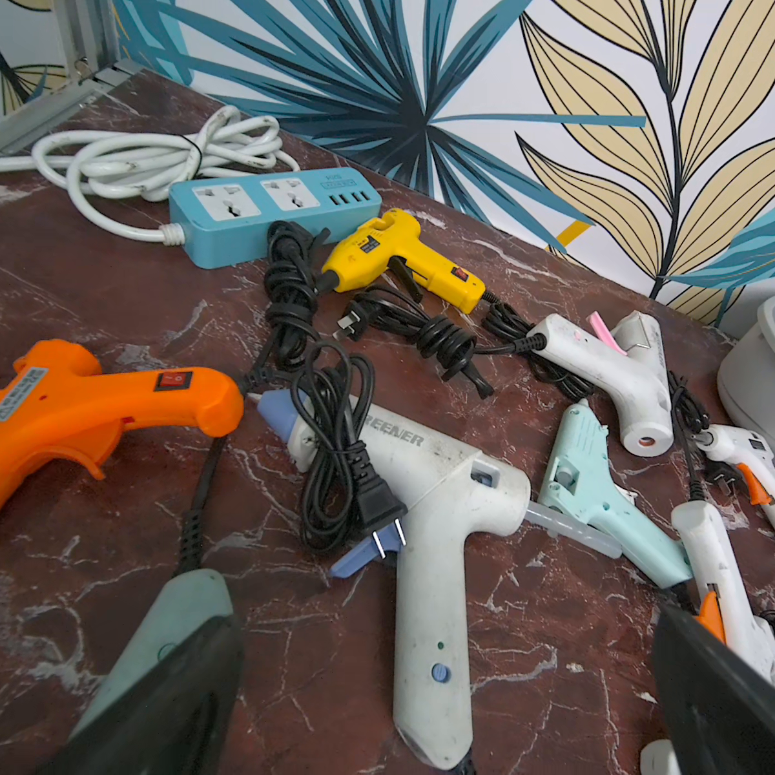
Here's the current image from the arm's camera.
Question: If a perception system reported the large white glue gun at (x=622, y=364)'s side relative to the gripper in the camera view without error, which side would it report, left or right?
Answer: right

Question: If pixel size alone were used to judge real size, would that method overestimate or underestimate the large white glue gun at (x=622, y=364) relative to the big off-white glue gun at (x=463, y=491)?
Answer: underestimate

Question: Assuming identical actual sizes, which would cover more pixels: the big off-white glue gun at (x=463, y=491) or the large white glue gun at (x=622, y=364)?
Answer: the big off-white glue gun

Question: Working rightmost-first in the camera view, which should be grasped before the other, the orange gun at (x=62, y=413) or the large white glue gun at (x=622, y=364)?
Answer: the large white glue gun

